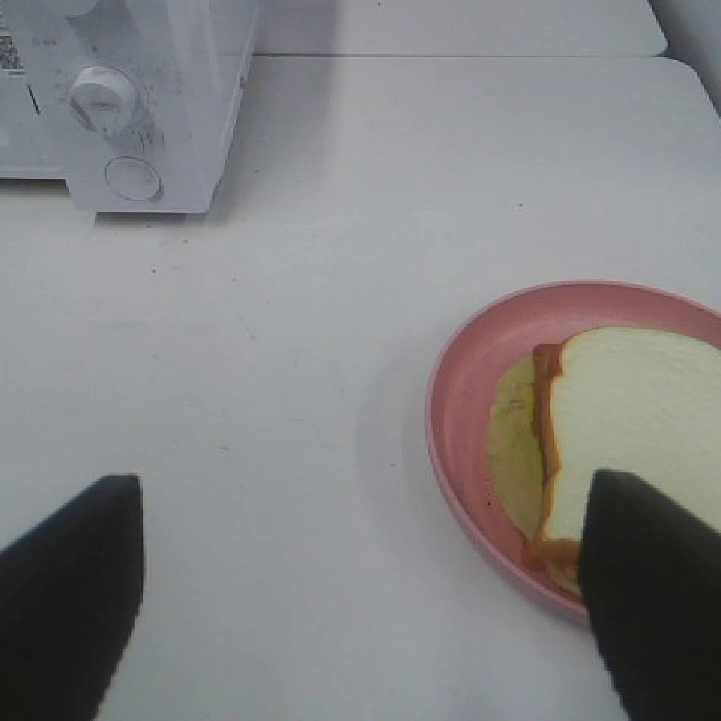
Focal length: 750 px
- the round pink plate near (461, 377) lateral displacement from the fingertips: Right: 6.2 cm.
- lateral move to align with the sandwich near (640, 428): Right: 13.7 cm.
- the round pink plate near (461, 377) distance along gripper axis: 28.4 cm.
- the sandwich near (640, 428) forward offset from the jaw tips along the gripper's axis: 21.6 cm.
